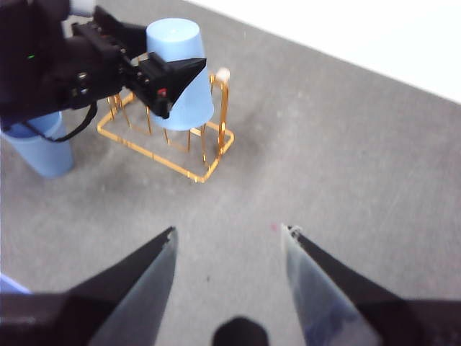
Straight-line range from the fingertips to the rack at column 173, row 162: 0.45 meters.
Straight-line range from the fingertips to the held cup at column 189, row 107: 0.30 meters.
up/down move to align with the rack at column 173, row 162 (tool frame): Down by 0.12 meters.
